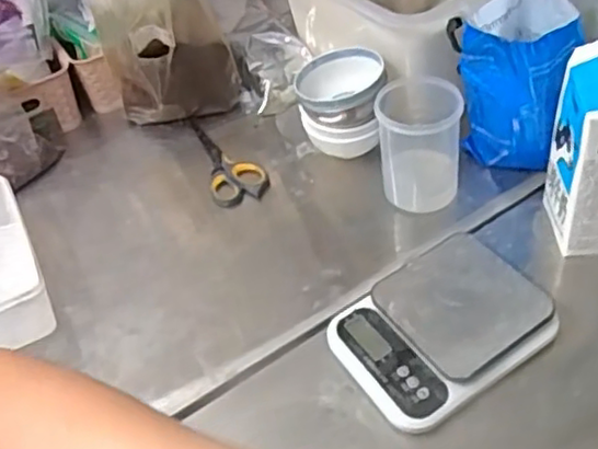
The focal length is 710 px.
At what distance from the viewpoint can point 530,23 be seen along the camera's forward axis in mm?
789

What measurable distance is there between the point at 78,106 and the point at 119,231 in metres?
0.271

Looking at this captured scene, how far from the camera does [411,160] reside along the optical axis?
0.837 meters

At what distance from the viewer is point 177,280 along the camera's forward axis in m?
0.818

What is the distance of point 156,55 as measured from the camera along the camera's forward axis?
3.016 ft

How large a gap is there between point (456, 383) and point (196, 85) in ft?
1.795

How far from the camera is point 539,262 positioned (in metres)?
0.786

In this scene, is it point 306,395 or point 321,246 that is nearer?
point 306,395

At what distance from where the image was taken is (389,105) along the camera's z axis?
2.706ft

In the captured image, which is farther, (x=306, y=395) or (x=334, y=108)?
(x=334, y=108)

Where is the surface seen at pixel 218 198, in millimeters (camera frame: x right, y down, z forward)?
(-101, -34, 905)

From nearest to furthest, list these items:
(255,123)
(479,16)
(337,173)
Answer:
(479,16)
(337,173)
(255,123)

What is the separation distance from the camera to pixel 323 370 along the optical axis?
719mm

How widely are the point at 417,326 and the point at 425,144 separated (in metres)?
0.237

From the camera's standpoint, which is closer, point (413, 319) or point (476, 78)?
point (413, 319)

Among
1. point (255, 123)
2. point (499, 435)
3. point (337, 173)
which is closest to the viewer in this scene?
point (499, 435)

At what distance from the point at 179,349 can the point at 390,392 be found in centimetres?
22.4

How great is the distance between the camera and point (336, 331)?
29.13 inches

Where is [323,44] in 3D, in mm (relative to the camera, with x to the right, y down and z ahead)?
(38, -278, 1075)

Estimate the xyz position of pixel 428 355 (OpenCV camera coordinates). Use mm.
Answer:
(122, 121, 680)

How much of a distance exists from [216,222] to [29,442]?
0.560 m

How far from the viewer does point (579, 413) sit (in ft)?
2.180

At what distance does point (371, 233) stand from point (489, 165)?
0.181 m
